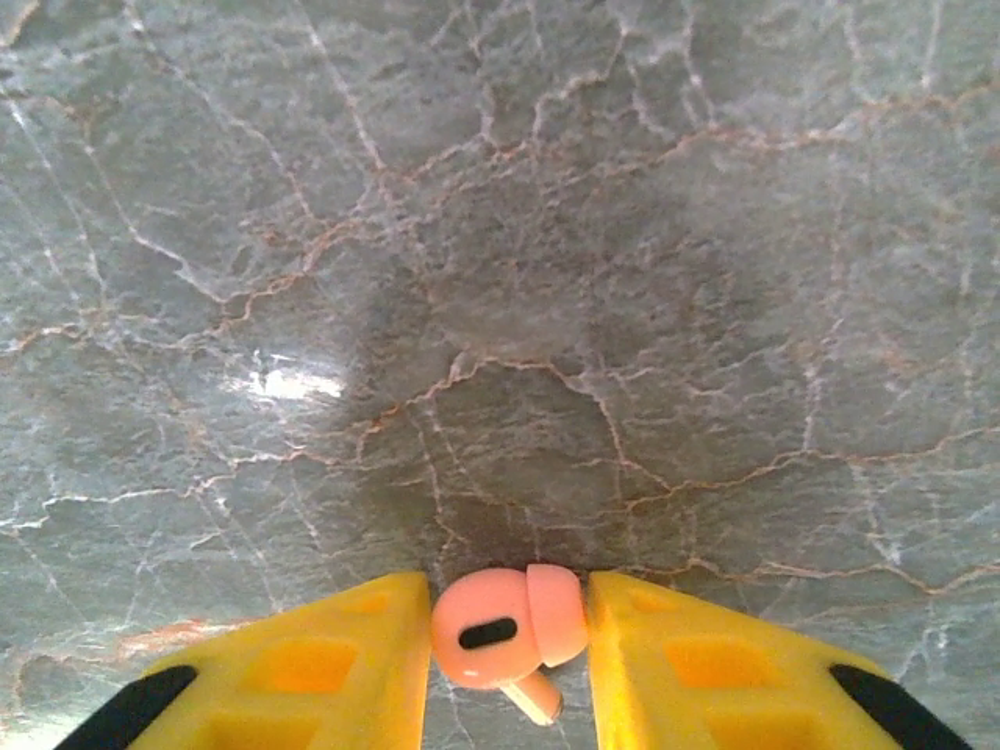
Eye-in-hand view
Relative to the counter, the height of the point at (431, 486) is 0 millimeters.
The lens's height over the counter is 67 millimeters.
